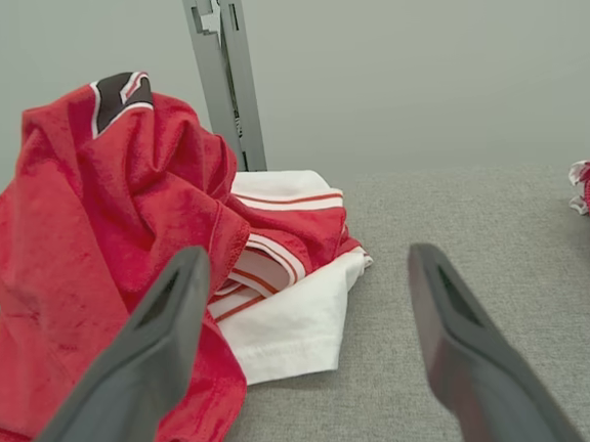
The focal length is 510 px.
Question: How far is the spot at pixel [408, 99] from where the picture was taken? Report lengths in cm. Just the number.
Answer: 73.1

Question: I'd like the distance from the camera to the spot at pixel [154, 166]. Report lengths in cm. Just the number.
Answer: 23.0

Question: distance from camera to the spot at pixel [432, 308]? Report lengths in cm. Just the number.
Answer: 9.1

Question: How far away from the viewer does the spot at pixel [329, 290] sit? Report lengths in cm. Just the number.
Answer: 26.5

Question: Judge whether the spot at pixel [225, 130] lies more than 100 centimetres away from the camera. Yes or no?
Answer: No

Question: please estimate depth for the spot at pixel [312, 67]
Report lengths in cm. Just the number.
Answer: 71.9

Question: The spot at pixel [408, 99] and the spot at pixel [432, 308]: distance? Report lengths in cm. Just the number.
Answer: 68.2

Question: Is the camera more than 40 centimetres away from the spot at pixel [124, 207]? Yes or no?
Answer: No

